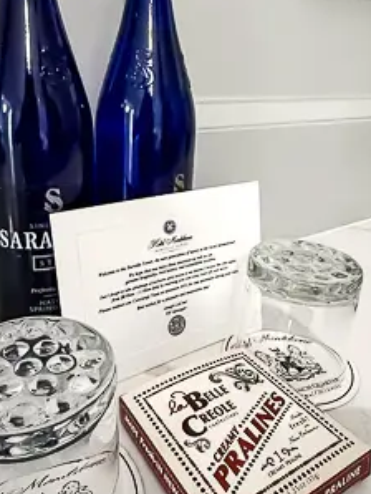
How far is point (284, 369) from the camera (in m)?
0.40
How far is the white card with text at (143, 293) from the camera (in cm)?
39.1
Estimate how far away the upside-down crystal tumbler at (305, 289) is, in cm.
42.0
